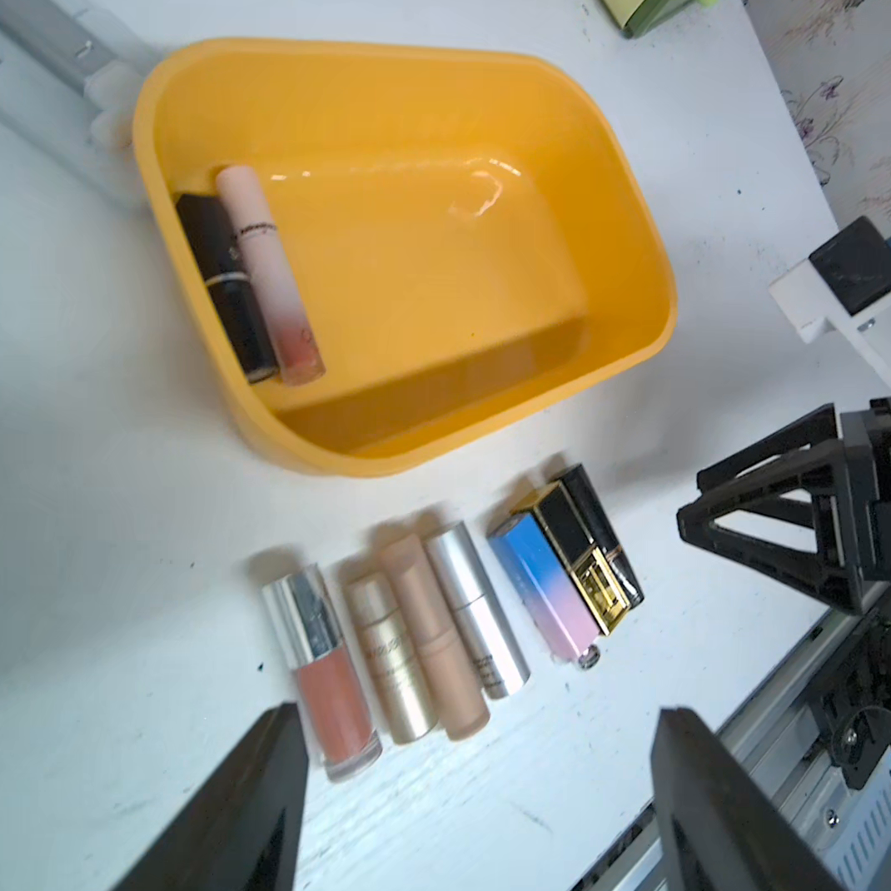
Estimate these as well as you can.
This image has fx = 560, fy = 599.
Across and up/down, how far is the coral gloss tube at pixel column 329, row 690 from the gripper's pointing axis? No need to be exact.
3 in to the left; 4 in down
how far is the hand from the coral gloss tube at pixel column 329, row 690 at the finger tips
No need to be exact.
6 in
